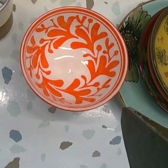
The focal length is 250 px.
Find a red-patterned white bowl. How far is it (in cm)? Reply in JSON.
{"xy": [74, 59], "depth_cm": 30.5}
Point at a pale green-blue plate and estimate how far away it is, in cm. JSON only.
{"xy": [135, 101], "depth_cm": 29.8}
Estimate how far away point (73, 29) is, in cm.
29.6
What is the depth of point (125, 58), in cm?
26.6
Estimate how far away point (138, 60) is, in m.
0.290
